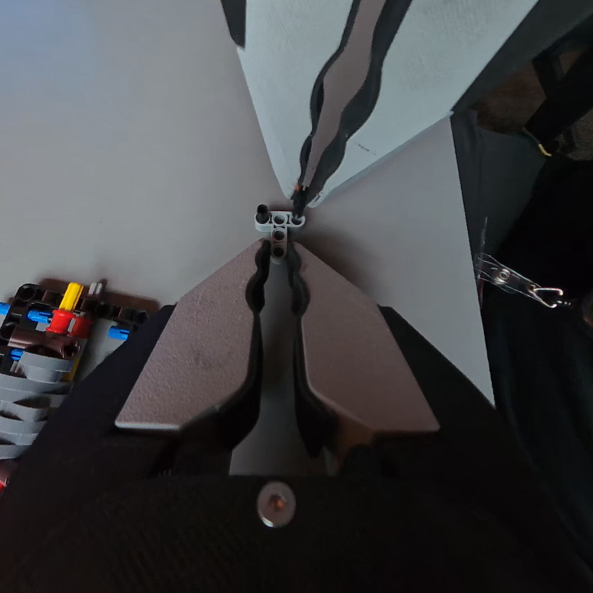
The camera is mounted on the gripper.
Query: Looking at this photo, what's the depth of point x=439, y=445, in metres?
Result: 0.065
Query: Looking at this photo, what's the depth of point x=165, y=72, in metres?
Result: 0.163
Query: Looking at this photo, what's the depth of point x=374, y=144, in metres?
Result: 0.100
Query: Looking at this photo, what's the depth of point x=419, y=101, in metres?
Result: 0.087
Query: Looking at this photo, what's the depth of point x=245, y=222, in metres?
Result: 0.155
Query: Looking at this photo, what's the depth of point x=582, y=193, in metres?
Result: 0.246
